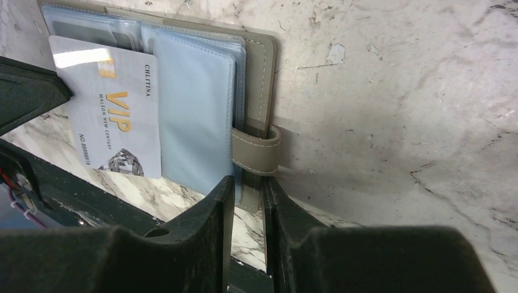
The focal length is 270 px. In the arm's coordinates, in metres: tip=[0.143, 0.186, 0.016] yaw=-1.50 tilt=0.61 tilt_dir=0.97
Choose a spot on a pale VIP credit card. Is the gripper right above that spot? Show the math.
Pale VIP credit card: pixel (109, 75)
Spot straight below the gripper: (249, 179)
Offset right in the picture ≈ -0.076 m
Offset up in the picture ≈ 0.055 m
Picture right, in the arm's axes = (cos(yaw), sin(yaw)) = (cos(-1.50), sin(-1.50)) = (0.071, -0.997)
Picture up, in the arm's axes = (-sin(yaw), cos(yaw)) = (0.997, 0.071)
Move = offset right × picture right + offset up × picture up = -0.076 × (0.071, -0.997) + 0.055 × (0.997, 0.071) = (0.049, 0.080) m
Goal = tip + move = (0.143, 0.186) + (0.049, 0.080) = (0.192, 0.266) m
Distance to move = √(0.049² + 0.080²) = 0.094 m
Lined up (within 0.02 m)? 0.094 ≥ 0.02, so no
